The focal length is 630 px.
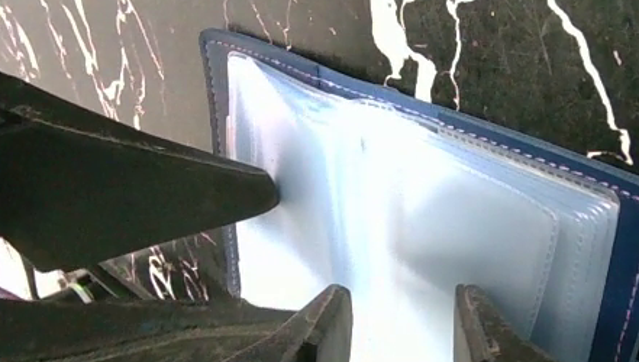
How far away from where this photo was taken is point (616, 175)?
0.114 meters

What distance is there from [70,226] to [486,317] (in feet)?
0.430

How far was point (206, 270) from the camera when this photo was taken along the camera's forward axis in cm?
30.3

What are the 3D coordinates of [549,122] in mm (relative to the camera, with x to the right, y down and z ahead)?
(47, -12, 124)

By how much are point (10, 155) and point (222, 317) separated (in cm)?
7.0

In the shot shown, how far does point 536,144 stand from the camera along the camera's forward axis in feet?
0.418

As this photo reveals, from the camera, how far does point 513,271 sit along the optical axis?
0.449 ft

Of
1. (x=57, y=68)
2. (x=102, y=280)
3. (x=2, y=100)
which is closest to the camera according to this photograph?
(x=2, y=100)

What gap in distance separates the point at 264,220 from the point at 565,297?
0.394 feet

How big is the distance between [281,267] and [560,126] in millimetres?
127

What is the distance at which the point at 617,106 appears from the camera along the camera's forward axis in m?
0.110

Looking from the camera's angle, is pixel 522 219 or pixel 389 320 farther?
pixel 389 320

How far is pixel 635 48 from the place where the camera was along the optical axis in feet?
0.342

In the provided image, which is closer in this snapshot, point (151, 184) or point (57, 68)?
point (151, 184)

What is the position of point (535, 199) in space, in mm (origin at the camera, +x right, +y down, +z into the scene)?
(46, 4, 128)

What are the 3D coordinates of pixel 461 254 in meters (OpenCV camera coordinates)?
(0.034, 0.018, 0.148)

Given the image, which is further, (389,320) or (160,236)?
(160,236)

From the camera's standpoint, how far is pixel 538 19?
11.8 cm

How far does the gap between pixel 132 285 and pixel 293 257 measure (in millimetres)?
232

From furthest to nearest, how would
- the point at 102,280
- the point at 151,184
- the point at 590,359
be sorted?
1. the point at 102,280
2. the point at 151,184
3. the point at 590,359

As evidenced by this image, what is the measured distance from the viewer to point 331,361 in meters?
0.133

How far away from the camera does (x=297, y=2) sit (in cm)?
17.7

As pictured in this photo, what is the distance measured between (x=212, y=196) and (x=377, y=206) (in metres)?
0.057
